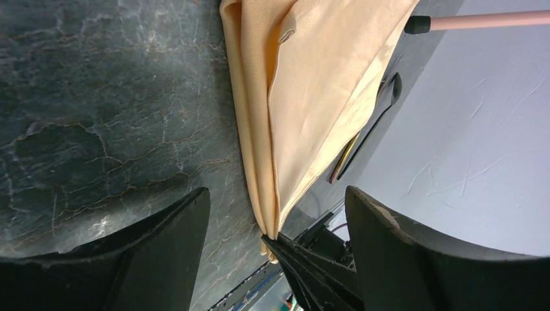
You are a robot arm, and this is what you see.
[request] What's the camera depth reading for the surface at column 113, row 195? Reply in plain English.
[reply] The estimated depth of the surface at column 113, row 195 from the camera is 10.8 centimeters.
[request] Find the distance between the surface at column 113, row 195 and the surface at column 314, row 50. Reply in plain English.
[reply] The real-world distance between the surface at column 113, row 195 and the surface at column 314, row 50 is approximately 13.5 centimeters.
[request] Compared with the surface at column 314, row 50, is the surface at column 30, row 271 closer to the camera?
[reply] yes
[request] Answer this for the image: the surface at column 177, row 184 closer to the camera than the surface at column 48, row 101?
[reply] no
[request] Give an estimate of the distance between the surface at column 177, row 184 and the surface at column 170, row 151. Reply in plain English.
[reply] Straight-line distance, the surface at column 177, row 184 to the surface at column 170, row 151: 2.3 centimeters.
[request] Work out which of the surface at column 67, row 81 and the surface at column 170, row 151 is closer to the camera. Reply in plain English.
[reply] Comparing how far the surface at column 67, row 81 and the surface at column 170, row 151 are from the camera, the nearer is the surface at column 67, row 81.
